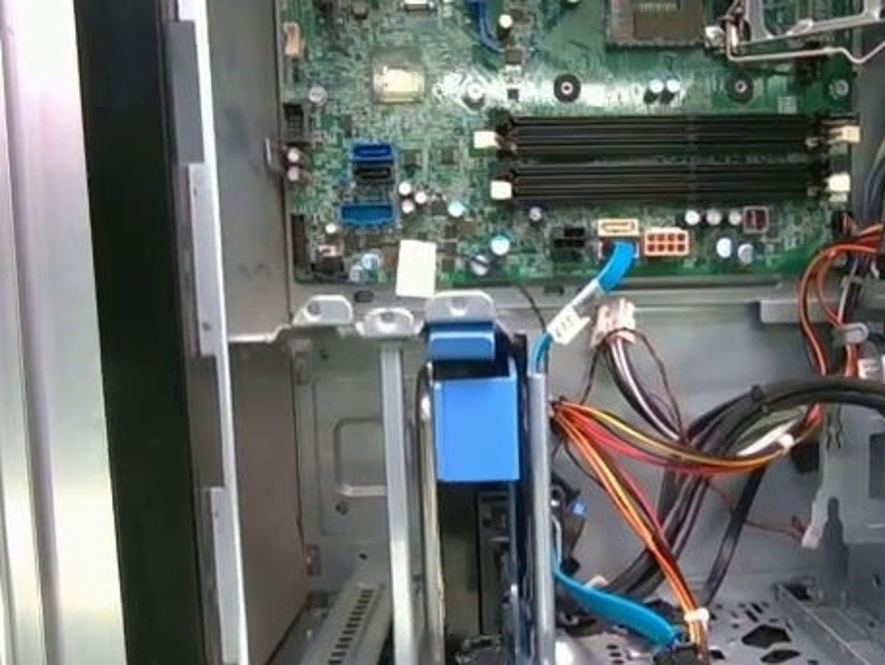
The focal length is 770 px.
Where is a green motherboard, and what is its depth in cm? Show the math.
Pixel: (512, 95)
Endpoints: (283, 103), (853, 103)
Apparent size = 853 − 283 = 570 px
Real size ≈ 24.6 cm
Depth = focal length × real size / apparent size = 770 × 24.6 / 570 = 33.2 cm
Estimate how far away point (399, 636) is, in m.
0.208
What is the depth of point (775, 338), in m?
0.356
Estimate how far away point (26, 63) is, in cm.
33.5
